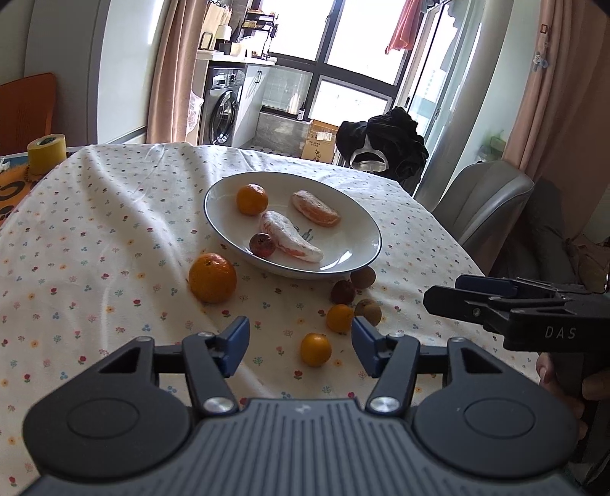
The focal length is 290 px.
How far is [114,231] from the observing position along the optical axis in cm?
26.9

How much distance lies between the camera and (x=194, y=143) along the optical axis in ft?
5.114

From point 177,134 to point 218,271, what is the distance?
126.8 centimetres

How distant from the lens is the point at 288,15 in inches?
82.40

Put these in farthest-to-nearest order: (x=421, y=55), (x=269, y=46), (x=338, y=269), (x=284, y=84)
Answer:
(x=284, y=84) → (x=269, y=46) → (x=421, y=55) → (x=338, y=269)

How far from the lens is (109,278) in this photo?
0.220m

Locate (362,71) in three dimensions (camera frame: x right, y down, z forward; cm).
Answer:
(60.3, -180.8, 234.0)

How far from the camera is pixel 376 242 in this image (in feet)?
1.066

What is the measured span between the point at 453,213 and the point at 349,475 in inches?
55.01

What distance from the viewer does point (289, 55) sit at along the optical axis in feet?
7.652

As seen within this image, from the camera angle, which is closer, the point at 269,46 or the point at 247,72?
the point at 247,72

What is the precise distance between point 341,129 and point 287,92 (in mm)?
1781

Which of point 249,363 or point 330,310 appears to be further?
point 330,310

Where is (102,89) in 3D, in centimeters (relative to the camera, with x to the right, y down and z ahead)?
(-67.5, -56.0, 65.9)

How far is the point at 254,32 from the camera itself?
6.960 ft

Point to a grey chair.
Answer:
(484, 198)

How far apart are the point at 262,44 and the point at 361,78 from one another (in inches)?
40.66

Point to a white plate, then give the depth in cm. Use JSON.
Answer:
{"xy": [355, 214], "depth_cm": 37.8}

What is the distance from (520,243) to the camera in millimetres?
1143

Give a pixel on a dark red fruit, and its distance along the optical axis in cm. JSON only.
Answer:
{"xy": [262, 244], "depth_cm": 28.4}
